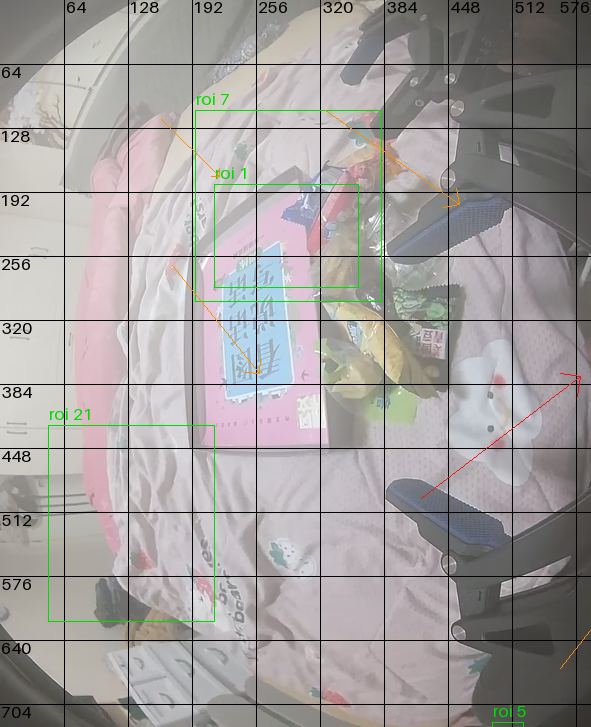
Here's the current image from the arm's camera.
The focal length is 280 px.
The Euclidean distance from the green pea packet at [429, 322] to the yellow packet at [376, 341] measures 0.040 m.
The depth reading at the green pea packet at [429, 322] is 0.178 m.
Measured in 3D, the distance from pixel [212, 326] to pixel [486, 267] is 0.336 m.
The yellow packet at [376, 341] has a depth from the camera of 0.180 m.
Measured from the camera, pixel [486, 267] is 0.167 m away.
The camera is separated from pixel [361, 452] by 0.217 m.
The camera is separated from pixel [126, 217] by 0.752 m.
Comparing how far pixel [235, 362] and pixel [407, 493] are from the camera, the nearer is pixel [407, 493].
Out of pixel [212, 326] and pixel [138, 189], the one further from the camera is pixel [138, 189].
